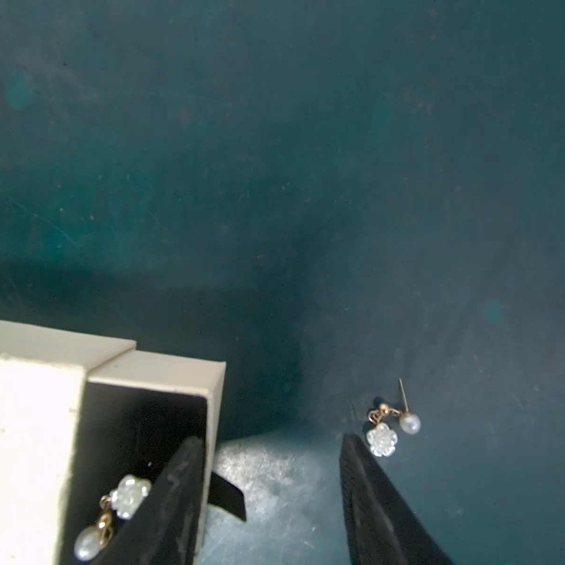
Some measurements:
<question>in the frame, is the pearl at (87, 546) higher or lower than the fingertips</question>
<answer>lower</answer>
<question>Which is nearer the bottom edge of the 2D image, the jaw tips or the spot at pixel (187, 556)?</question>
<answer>the spot at pixel (187, 556)</answer>
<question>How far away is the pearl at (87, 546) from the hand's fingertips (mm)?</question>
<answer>59</answer>
